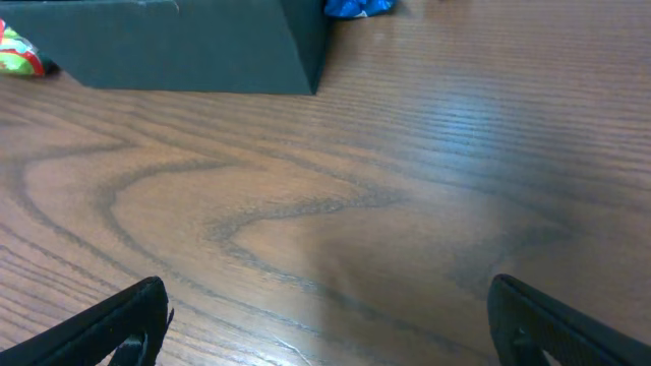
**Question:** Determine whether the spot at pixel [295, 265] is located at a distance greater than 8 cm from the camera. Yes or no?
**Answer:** yes

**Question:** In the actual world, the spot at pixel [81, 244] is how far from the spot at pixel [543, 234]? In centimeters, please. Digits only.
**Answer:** 27.3

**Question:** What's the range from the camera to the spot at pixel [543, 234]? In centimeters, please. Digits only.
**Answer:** 16.4

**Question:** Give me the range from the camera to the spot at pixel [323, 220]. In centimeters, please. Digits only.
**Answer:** 18.9

